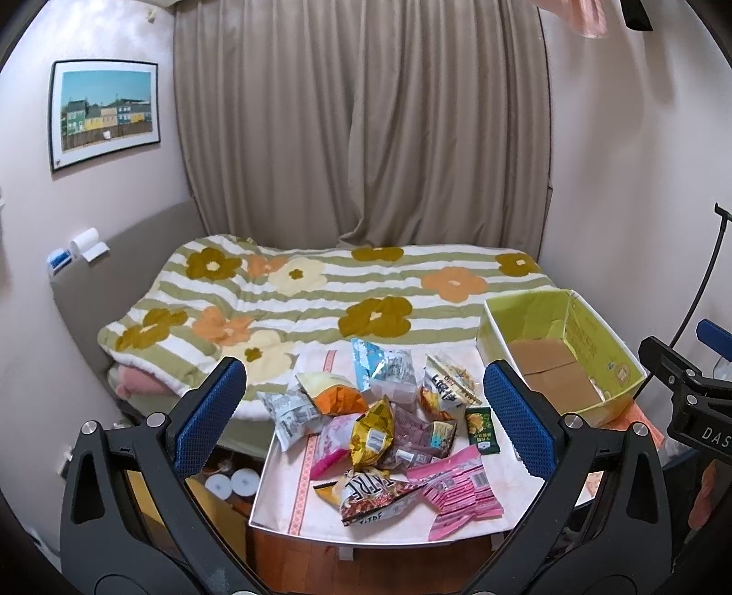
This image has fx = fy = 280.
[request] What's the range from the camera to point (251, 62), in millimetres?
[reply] approx. 1059 millimetres
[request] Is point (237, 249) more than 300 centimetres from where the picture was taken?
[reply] nope
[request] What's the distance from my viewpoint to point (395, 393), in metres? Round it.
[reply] approx. 0.43 metres
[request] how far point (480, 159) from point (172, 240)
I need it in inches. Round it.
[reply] approx. 67 inches
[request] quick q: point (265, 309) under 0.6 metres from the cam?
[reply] nope
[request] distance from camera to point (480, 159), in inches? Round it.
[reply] approx. 52 inches
